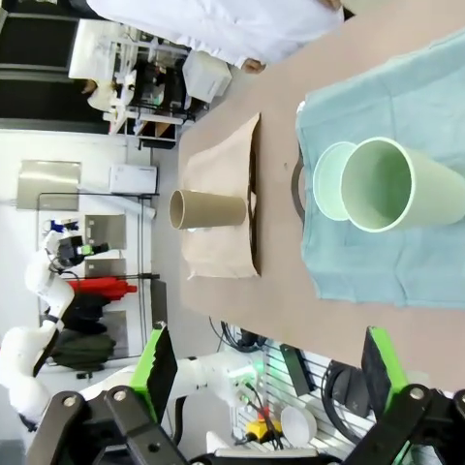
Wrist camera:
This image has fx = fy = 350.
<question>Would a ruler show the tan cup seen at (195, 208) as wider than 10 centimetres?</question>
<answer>No</answer>
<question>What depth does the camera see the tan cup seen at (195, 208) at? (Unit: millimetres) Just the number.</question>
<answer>710</answer>
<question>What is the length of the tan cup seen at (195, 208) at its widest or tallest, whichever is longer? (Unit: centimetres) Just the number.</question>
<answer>17.0</answer>
